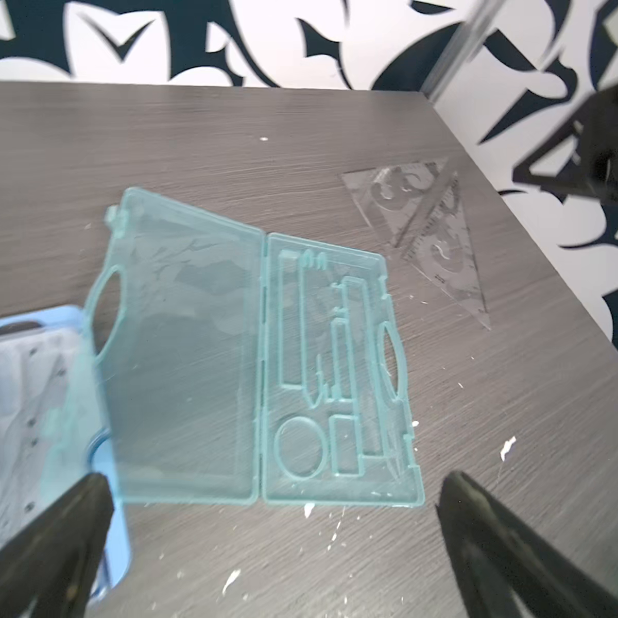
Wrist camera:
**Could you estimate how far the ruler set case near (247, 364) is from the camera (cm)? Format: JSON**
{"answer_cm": 33.2}

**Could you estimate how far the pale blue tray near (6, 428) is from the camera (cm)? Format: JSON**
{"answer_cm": 23.5}

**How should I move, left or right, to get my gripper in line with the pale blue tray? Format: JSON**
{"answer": "left"}

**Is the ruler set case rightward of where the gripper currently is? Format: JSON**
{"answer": false}

